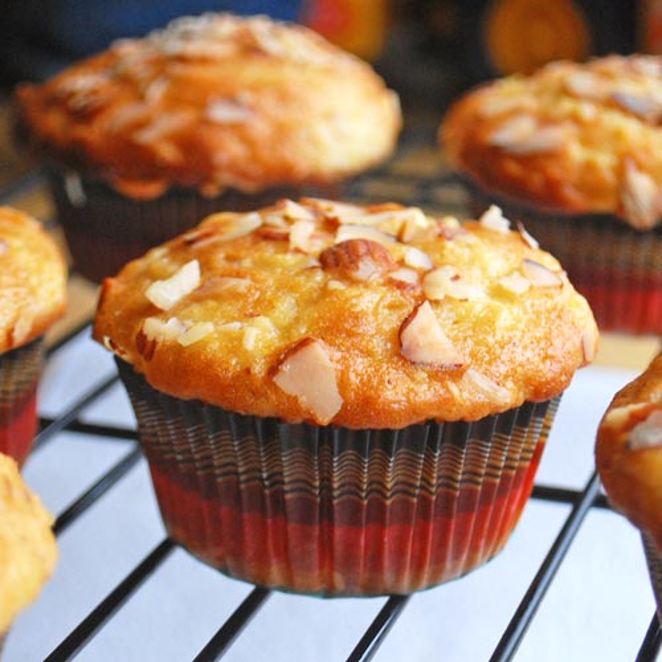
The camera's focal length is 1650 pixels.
**Question:** How far into the scene is the sliced almond at pixel 310,379, counting from the camera? Reply in plain English.
**Answer:** Around 0.246 m.

**Question:** How far is the paper cupcake liner at pixel 336,491 away from the sliced almond at pixel 310,379? Reply in plain English.
**Answer:** Around 0.024 m.

**Question:** please estimate depth for the muffin at pixel 344,389
Reply in plain English.
**Answer:** About 0.246 m from the camera.

**Question:** What's the depth to the paper cupcake liner at pixel 336,491? Reply in plain English.
**Answer:** Approximately 0.261 m.

**Question:** What distance separates pixel 400,235 from the camera? Reply in plain English.
**Answer:** About 0.275 m from the camera.

